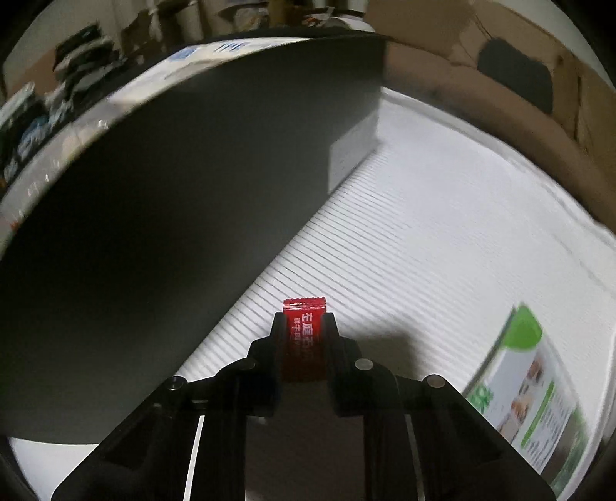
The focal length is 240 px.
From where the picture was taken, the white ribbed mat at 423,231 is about 6.5 inches away.
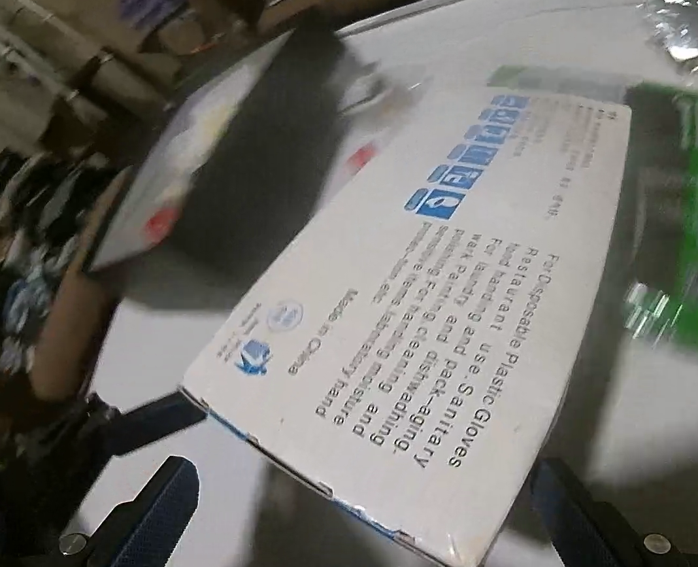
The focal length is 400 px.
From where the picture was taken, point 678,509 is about 4.5 inches away.
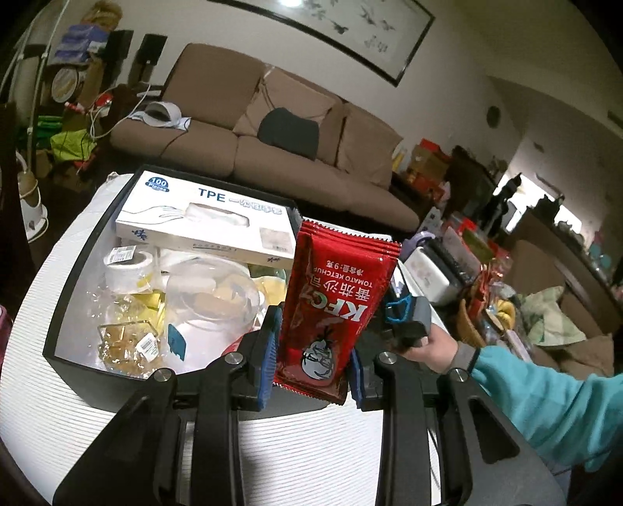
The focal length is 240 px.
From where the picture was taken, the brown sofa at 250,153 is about 40.9 inches away.
